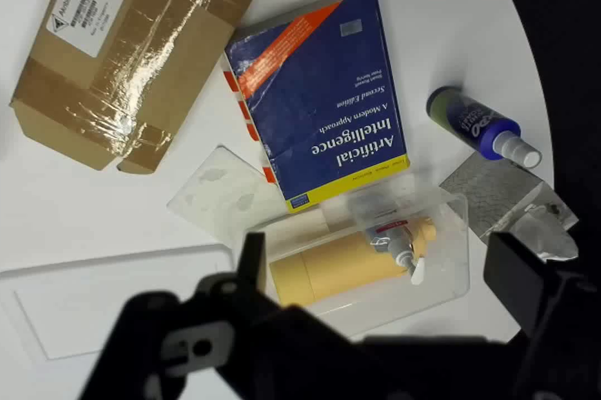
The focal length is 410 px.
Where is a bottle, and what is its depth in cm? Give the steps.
Pixel: (486, 129)
Opposite edges: (474, 148), (495, 111)
Size in pixels = sqrt((495 - 474)**2 + (148 - 111)**2) = 43 px
True size ~ 4.9 cm
Distance = focal length * true size / size in pixels = 410 * 4.9 / 43 = 46.7 cm
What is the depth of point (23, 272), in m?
0.583
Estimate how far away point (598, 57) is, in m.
1.436
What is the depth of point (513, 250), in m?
0.139
